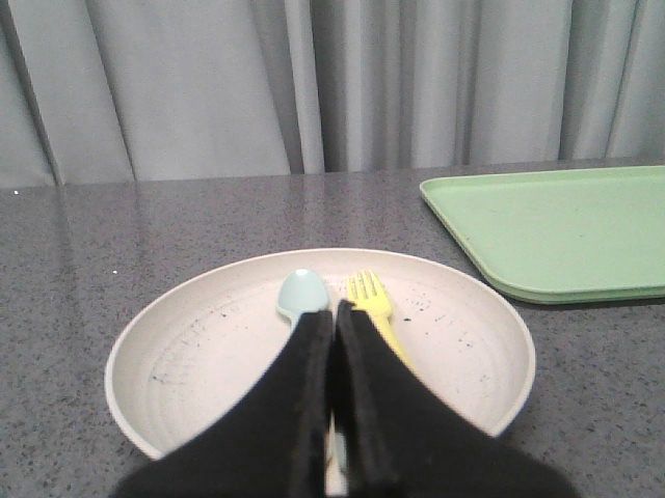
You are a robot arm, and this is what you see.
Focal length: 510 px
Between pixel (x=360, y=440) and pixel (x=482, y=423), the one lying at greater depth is pixel (x=482, y=423).
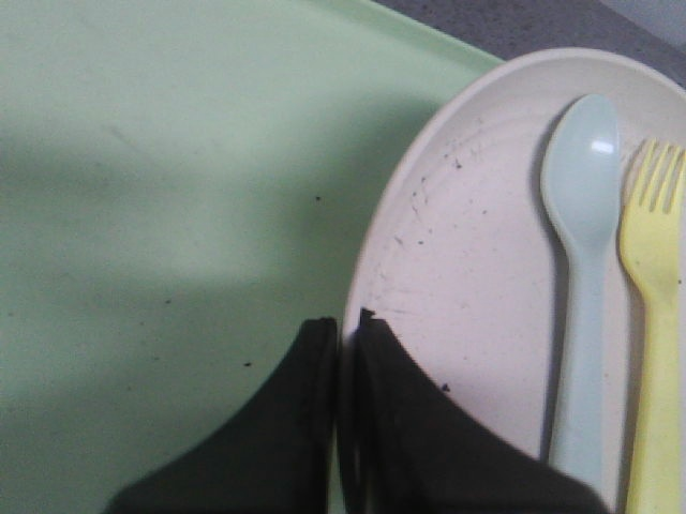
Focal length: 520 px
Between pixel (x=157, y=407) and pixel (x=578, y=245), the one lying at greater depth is pixel (x=578, y=245).
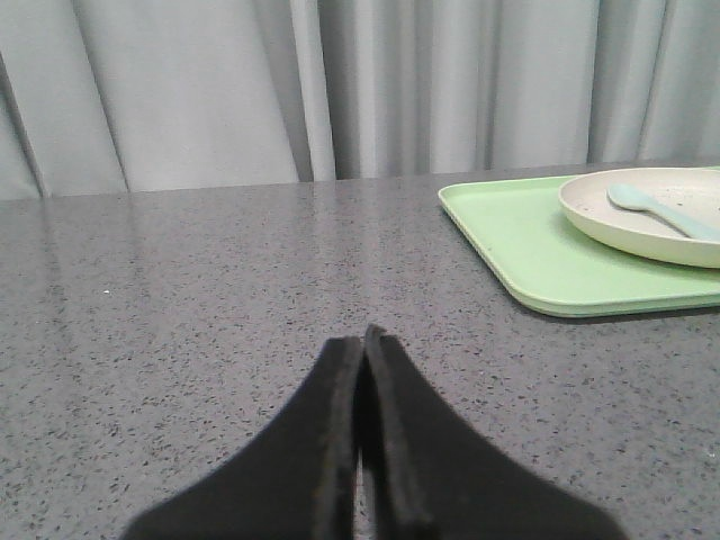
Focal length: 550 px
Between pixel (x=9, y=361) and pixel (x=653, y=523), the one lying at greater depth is pixel (x=9, y=361).
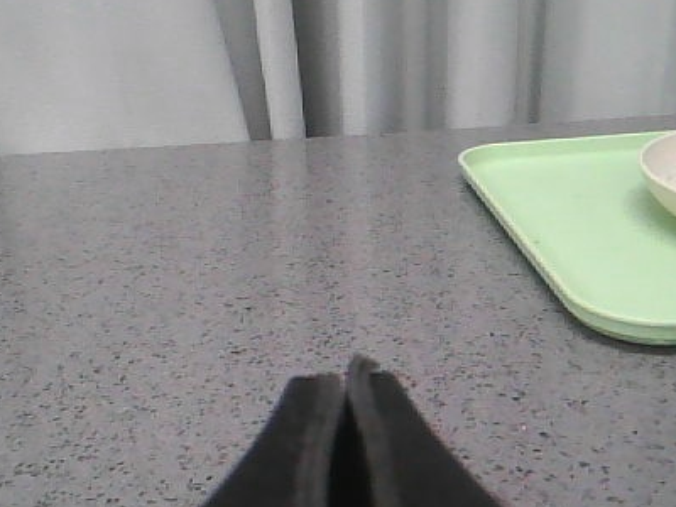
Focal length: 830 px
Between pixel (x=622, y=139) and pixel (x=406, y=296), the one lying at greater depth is pixel (x=622, y=139).
